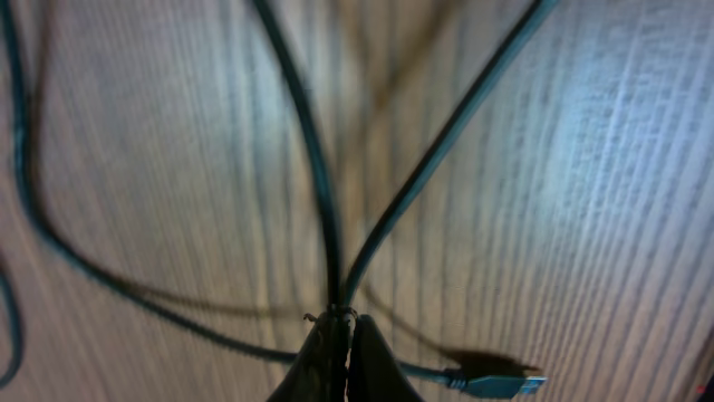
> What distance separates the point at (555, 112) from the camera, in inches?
4.7
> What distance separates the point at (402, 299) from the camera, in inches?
6.1
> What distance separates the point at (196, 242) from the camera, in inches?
5.8
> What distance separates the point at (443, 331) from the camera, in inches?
6.3
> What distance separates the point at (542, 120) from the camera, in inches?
4.7
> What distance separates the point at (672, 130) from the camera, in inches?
4.7
